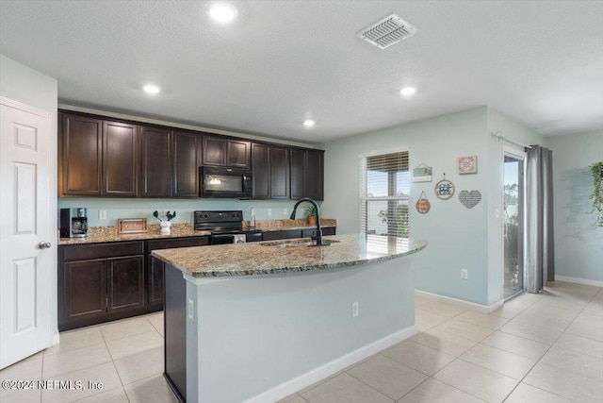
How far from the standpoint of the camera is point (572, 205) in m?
5.13

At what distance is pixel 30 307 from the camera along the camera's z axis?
8.68 ft

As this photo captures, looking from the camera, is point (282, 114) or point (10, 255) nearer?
point (10, 255)

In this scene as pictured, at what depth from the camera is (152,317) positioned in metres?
3.57

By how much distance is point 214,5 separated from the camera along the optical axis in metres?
1.84

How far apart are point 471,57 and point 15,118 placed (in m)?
3.69

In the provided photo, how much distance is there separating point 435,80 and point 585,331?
2.95 m

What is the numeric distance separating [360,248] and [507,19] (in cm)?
180

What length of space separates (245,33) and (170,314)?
2008 mm

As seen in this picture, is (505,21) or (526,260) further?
(526,260)

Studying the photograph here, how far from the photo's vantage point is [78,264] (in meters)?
3.19

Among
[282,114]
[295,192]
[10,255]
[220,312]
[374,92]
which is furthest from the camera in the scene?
[295,192]

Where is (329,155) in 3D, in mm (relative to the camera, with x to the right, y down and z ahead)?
(521, -866, 5863)

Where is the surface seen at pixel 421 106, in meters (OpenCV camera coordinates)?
(1.42, -1.12, 3.69)

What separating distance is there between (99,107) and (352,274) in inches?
139

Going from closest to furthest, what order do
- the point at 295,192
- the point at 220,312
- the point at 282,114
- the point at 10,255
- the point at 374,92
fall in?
the point at 220,312 < the point at 10,255 < the point at 374,92 < the point at 282,114 < the point at 295,192

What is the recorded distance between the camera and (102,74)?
110 inches

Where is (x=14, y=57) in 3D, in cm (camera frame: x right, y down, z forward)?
(-227, -114, 247)

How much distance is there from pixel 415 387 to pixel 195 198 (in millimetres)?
3492

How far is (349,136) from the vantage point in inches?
212

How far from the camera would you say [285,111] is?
395cm

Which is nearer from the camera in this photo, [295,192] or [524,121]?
[524,121]

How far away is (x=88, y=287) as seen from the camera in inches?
128
